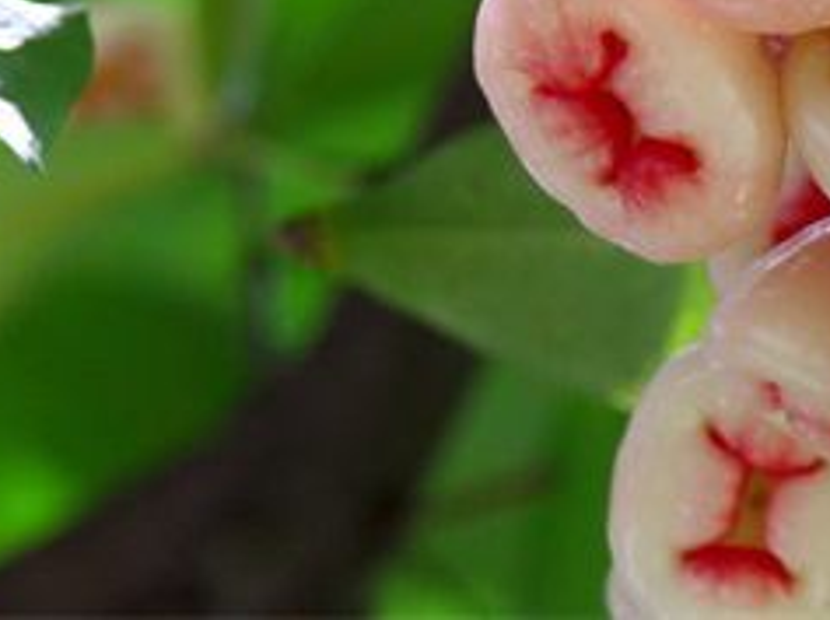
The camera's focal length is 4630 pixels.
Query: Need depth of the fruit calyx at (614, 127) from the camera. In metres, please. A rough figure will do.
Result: It's 0.64 m away.
